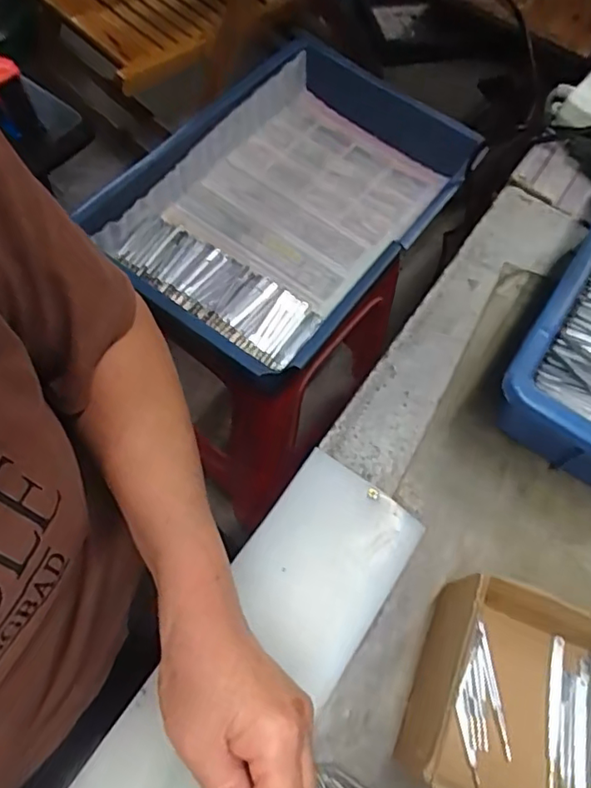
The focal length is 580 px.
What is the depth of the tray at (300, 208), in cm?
65.7
